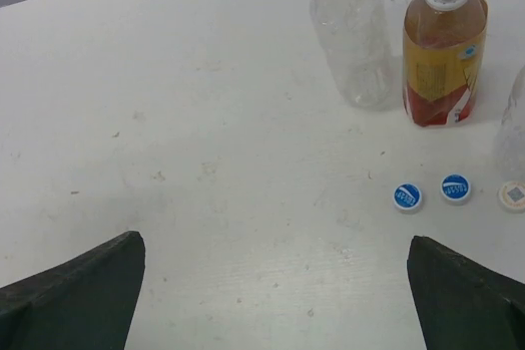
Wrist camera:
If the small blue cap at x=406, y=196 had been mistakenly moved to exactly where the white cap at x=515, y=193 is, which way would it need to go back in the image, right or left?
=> left
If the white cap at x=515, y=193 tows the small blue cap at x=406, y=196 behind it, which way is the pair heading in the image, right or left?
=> right
